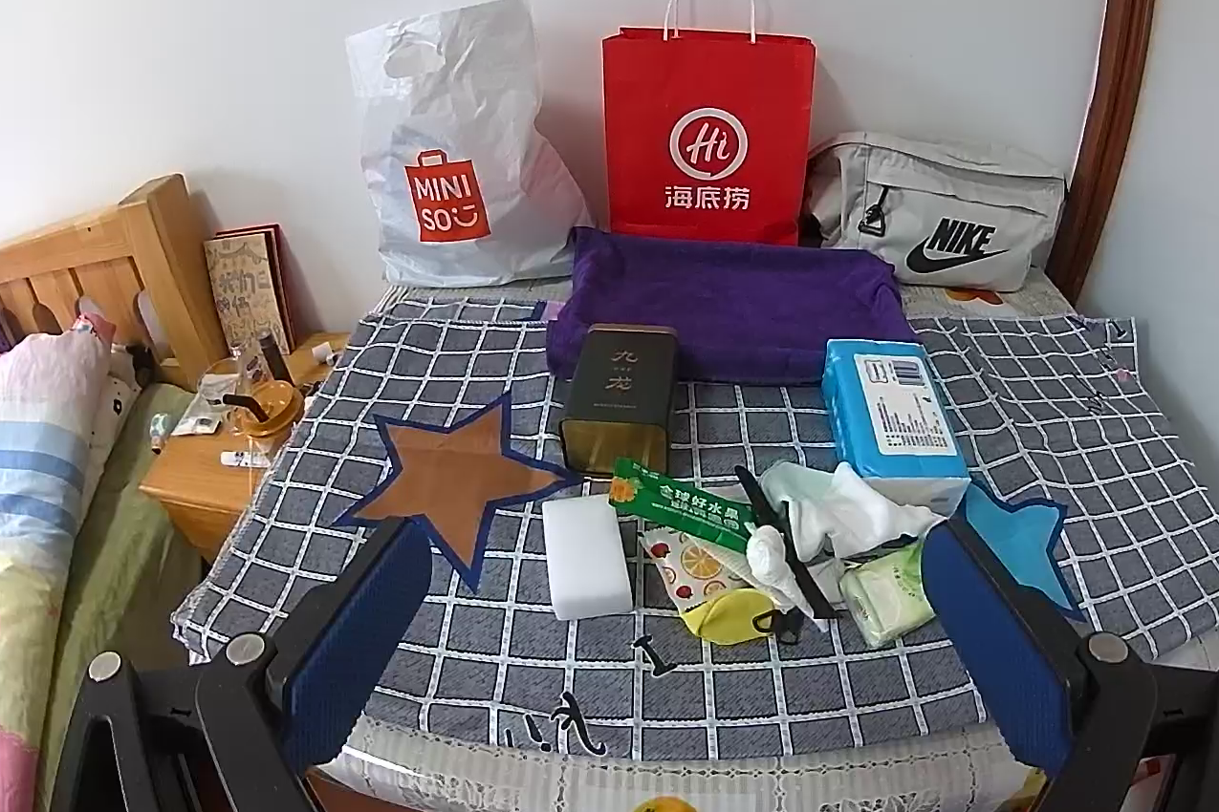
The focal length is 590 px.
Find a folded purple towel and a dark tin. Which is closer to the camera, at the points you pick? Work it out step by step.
Folded purple towel: pixel (736, 304), depth ≈ 64.0 cm
Dark tin: pixel (619, 399), depth ≈ 42.9 cm
Comparison: 42.9 < 64.0
Answer: dark tin
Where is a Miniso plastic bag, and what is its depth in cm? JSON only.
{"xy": [459, 151], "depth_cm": 52.3}
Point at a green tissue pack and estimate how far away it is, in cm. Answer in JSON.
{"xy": [886, 595], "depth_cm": 34.1}
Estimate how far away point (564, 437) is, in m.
0.428
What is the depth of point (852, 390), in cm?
45.1
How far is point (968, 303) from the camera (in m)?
0.672
